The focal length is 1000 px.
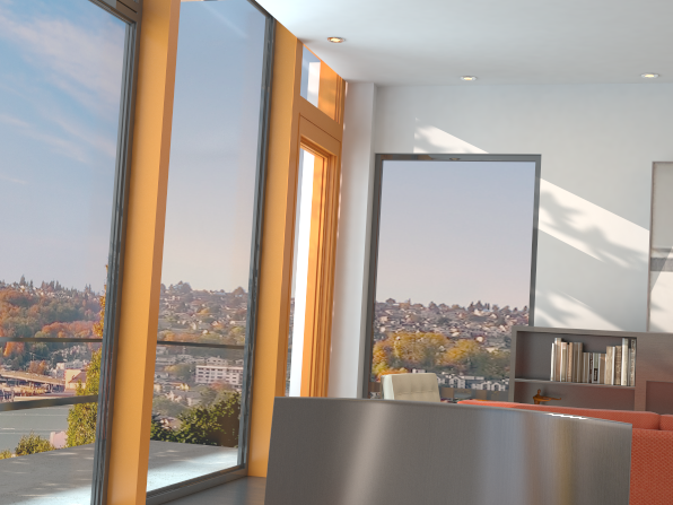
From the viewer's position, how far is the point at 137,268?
5288 mm

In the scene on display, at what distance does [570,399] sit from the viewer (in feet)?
25.3

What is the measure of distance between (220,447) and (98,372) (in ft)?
5.66

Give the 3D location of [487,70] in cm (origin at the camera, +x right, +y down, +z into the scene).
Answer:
(118, -142, 783)

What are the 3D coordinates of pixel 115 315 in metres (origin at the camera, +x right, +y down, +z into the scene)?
(-1.15, 0.33, 5.24)

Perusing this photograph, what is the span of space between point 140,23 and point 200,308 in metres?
1.83

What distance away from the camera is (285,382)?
727 centimetres

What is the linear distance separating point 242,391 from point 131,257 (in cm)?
199

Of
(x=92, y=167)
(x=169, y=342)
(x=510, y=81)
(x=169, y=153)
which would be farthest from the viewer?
(x=510, y=81)

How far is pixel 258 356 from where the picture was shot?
23.4 ft

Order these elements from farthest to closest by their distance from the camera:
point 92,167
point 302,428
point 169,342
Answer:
point 169,342 → point 92,167 → point 302,428

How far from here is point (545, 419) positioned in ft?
4.42

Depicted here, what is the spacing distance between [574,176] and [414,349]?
192 centimetres

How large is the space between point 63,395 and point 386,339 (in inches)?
156

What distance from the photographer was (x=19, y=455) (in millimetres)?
4535

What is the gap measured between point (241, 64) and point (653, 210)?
331 cm

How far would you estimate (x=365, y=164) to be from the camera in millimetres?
8402

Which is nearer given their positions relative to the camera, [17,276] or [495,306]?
[17,276]

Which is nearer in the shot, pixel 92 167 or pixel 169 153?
pixel 92 167

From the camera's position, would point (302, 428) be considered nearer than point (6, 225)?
Yes

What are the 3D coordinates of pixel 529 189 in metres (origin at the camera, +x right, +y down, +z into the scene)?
(1.58, -0.52, 8.18)

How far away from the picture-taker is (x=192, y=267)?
243 inches

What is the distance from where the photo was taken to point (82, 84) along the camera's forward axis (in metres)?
4.94
